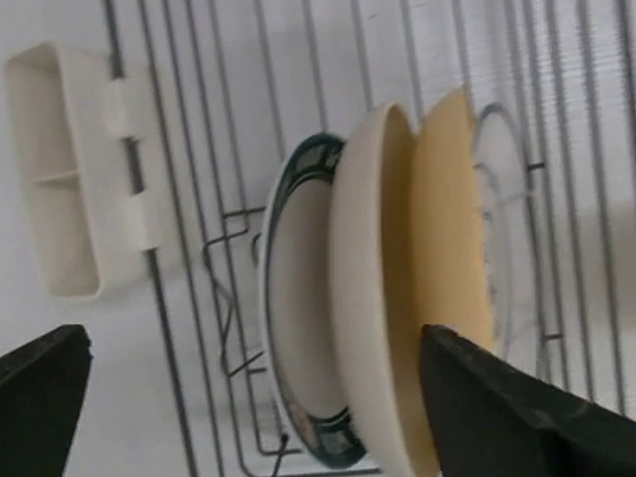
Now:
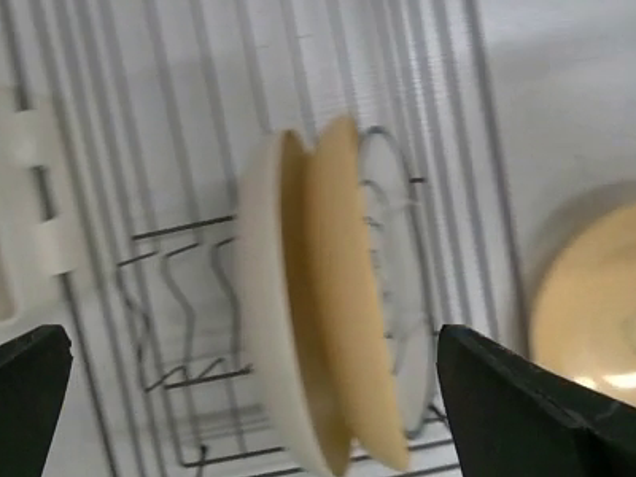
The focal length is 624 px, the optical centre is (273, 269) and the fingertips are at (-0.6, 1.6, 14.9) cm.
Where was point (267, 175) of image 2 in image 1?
[367, 155]
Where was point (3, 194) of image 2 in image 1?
[92, 165]
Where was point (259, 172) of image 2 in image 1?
[359, 152]
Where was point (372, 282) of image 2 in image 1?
[481, 277]
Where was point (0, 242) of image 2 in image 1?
[88, 214]
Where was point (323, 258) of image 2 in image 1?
[421, 249]
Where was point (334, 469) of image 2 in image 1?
[419, 475]
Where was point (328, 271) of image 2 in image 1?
[426, 263]
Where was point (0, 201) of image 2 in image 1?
[88, 172]
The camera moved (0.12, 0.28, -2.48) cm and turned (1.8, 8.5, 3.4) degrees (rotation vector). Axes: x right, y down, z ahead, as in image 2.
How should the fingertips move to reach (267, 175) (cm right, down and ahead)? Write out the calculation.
Same point in image 1: (367, 155)
Lens distortion: small
With the camera's turn undone = (367, 155) rotated by (-1.8, -8.5, -3.4) degrees = (267, 174)
Shift in y = 174 - 175 = -1 px, too small to triangulate
Depth ~ 28.4 cm
Right of the camera = (x - centre x) * depth / focal length = (267 - 273) * 28.4 / 624 = -0.3 cm
Down from the camera = (y - centre y) * depth / focal length = (175 - 269) * 28.4 / 624 = -4.3 cm
From the fingertips = (right, down, depth) - fingertips = (-0.3, -4.3, 28.4) - (-0.6, 1.6, 14.9) = (0.3, -5.9, 13.5) cm
Between the fingers? no
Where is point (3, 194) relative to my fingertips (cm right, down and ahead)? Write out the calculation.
Same point in image 1: (92, 165)
Lens distortion: small
With the camera's turn undone = (92, 165) rotated by (-1.8, -8.5, -3.4) degrees = (-18, 194)
Shift in x = -18 - 3 = -21 px
Pixels from centre = -18 - 273 = -291 px
Depth = (focal length * move right - pixels from centre * move ahead) / shift = (624 * 0.12 - (-291) * (-2.48)) / (-21) = (74.88 - 721.68) / (-21) = -646.8 / (-21) = 30.8 cm
Right of the camera = (x - centre x) * depth / focal length = (3 - 273) * 30.8 / 624 = -13.3 cm
Down from the camera = (y - centre y) * depth / focal length = (194 - 269) * 30.8 / 624 = -3.7 cm
From the fingertips = (right, down, depth) - fingertips = (-13.3, -3.7, 30.8) - (-0.6, 1.6, 14.9) = (-12.7, -5.3, 15.9) cm
Between the fingers? no
